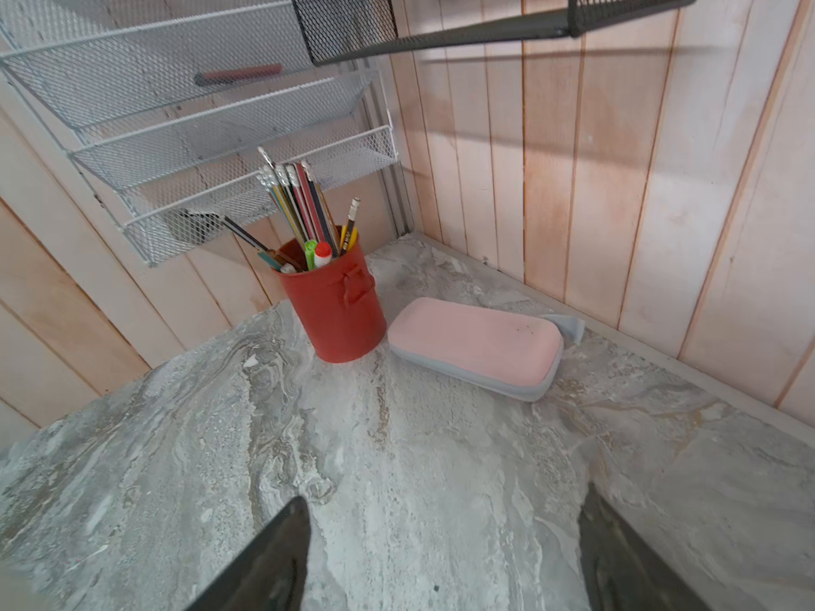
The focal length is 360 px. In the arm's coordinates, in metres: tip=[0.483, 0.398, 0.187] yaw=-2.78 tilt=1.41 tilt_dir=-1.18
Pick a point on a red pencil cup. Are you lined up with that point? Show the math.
Red pencil cup: pixel (334, 308)
Spot straight below the gripper: below the picture
Error right in the picture ≈ -0.140 m
Error up in the picture ≈ 0.253 m
Picture right, in the arm's axes = (cos(yaw), sin(yaw)) = (cos(-2.78), sin(-2.78)) = (-0.935, -0.354)
Picture up, in the arm's axes = (-sin(yaw), cos(yaw)) = (0.354, -0.935)
Move = error right × picture right + error up × picture up = -0.140 × (-0.935, -0.354) + 0.253 × (0.354, -0.935) = (0.220, -0.187) m
Goal = tip + move = (0.483, 0.398) + (0.220, -0.187) = (0.703, 0.211) m
Distance to move = √(0.220² + (-0.187)²) = 0.289 m
Lined up (within 0.02 m)? 0.289 ≥ 0.02, so no
